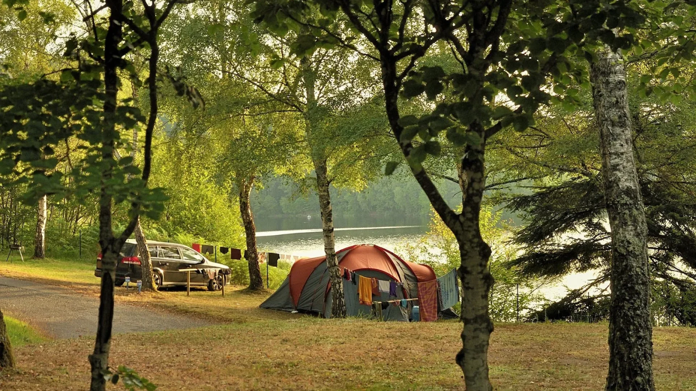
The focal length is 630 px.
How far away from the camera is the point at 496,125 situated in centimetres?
349

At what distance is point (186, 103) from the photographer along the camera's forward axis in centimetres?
1412

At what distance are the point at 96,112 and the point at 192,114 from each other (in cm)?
1180

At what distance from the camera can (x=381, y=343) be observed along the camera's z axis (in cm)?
901

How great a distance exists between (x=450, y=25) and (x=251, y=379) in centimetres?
440

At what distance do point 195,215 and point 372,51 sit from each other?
1560 cm

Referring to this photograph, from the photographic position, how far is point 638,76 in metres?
10.4

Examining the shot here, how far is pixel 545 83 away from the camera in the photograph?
337 centimetres

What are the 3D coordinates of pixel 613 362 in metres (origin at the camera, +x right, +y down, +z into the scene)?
(2.25, 1.42, 5.35)

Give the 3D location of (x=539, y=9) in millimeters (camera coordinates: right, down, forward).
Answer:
(1177, -1139, 3865)

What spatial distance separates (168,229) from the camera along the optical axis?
26609 millimetres

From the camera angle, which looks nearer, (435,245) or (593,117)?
(593,117)

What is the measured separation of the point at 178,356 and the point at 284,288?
8725 mm

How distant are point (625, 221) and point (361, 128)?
6722mm

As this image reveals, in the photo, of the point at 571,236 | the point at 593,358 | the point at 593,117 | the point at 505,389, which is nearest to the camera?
the point at 505,389

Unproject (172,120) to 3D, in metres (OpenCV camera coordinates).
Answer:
(-4.64, -1.99, 16.70)

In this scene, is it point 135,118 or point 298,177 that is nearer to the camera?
point 135,118

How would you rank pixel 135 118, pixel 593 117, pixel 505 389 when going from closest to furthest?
pixel 135 118, pixel 505 389, pixel 593 117

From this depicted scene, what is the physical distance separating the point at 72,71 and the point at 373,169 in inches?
385

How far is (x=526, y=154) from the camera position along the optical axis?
1361 centimetres

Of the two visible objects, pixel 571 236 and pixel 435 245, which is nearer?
pixel 571 236

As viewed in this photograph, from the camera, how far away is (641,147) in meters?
11.5

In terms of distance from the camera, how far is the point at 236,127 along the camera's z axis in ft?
52.8
